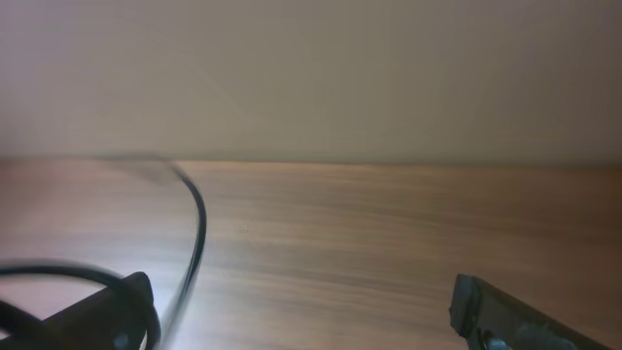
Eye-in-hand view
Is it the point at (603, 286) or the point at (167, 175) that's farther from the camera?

point at (167, 175)

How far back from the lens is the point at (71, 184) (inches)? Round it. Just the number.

28

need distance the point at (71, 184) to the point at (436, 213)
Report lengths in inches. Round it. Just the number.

31

